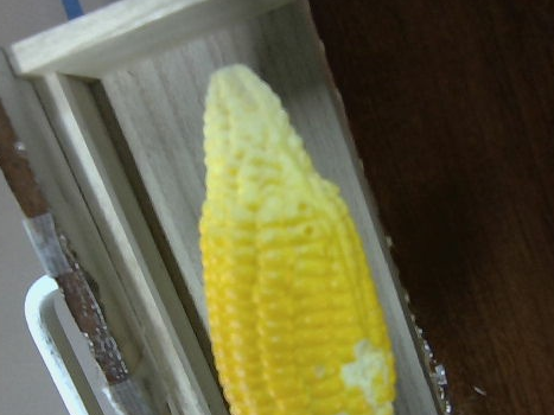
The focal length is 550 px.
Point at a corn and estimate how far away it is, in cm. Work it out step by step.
Position in the image: (298, 331)
Edge pixels: (210, 326), (373, 285)
Apparent span = √((373 − 210)² + (326 − 285)²) = 168 px
Real span ≈ 4.1 cm
Depth = focal length × real span ÷ apparent span = 550 × 4.1 ÷ 168 = 13.4 cm
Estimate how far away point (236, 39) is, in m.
0.23
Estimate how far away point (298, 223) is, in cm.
12.5
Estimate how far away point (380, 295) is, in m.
0.22
